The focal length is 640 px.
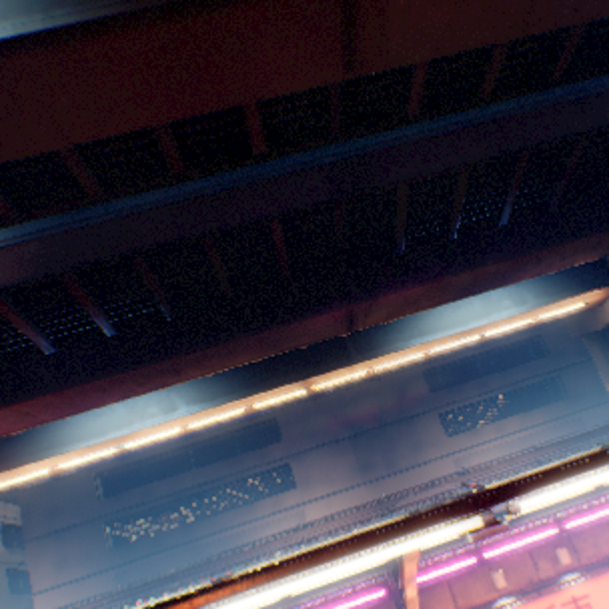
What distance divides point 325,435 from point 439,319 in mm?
16818

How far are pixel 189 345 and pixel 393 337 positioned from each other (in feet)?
28.4

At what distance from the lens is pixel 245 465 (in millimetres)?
38765

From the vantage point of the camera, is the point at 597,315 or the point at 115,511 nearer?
the point at 597,315

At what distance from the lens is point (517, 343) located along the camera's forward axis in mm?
41459

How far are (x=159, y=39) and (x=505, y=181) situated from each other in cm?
1206

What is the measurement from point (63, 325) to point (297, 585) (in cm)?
1594

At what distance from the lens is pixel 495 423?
38.6 metres

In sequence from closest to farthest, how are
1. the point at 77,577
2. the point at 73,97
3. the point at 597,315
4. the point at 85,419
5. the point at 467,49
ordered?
the point at 73,97, the point at 467,49, the point at 85,419, the point at 597,315, the point at 77,577

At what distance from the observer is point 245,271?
62.7 feet

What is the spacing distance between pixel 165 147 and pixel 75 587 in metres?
31.8

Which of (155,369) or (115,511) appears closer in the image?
(155,369)

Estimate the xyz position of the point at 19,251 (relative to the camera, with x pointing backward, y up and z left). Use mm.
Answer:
(-16703, 1199, 6828)

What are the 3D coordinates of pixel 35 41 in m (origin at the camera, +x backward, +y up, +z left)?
(-8.99, 3.31, 3.37)

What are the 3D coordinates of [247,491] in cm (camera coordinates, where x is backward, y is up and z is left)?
(-3914, -1159, 338)

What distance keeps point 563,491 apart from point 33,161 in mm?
12075

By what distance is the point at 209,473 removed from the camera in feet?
127

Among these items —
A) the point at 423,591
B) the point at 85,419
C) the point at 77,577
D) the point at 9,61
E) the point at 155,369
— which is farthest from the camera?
the point at 77,577

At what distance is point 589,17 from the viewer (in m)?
11.1

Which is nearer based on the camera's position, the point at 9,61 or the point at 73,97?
the point at 9,61

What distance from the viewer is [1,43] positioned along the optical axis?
29.2 ft

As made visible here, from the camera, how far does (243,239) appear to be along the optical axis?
58.6 feet

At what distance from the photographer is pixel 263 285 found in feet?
64.7
